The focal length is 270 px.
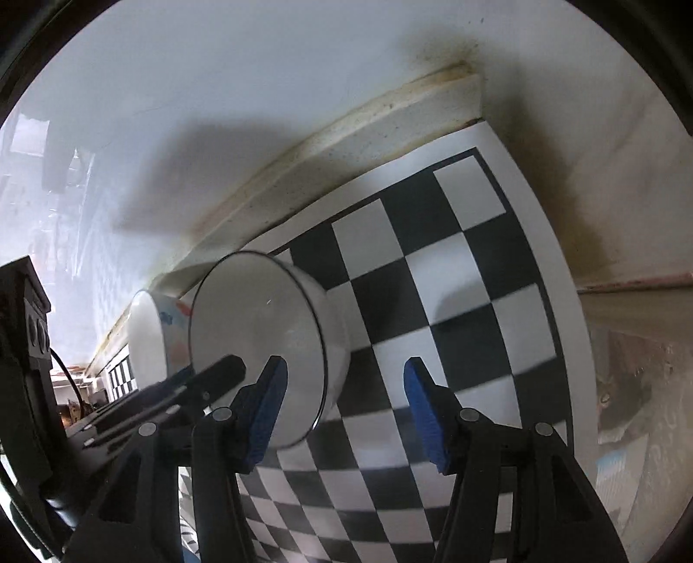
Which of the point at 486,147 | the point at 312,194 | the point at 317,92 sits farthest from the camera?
the point at 312,194

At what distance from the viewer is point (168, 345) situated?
0.187 meters

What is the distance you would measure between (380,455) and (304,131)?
0.683ft

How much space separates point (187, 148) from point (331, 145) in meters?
0.079

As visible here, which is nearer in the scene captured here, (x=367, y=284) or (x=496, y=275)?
(x=496, y=275)

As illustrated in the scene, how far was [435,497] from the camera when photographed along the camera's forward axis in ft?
0.464

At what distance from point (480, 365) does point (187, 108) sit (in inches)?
7.84

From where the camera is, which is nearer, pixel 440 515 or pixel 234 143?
pixel 234 143

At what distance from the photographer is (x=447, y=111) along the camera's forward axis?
0.124 m

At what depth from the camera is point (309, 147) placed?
0.445ft

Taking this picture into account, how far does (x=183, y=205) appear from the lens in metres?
0.141

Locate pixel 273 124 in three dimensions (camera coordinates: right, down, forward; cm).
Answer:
(-3.6, -8.5, 11.1)

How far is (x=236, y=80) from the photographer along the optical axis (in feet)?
0.252

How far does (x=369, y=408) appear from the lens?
0.166m

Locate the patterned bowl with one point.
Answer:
(151, 338)

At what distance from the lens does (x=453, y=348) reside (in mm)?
145

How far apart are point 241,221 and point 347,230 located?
0.079 meters

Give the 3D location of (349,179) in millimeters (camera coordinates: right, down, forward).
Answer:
(3, -80, 174)
